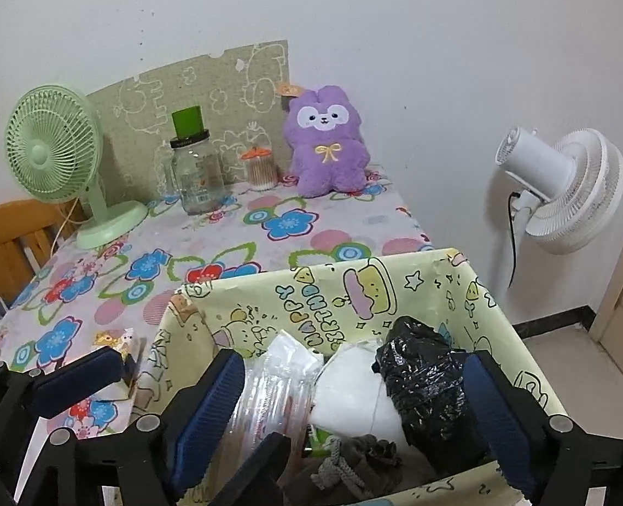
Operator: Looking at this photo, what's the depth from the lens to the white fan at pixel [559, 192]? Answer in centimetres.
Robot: 52.3
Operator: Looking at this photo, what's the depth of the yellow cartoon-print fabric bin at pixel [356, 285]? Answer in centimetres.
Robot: 21.6
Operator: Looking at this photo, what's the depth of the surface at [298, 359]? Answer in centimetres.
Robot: 21.5
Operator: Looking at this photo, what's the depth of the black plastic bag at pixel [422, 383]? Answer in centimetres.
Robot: 16.9
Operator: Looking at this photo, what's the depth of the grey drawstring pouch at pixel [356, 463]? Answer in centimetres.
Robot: 13.6
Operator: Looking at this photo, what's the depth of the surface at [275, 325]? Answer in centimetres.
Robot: 22.7
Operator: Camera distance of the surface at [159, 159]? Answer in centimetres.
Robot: 66.7
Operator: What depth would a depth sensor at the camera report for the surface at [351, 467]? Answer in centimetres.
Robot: 13.6
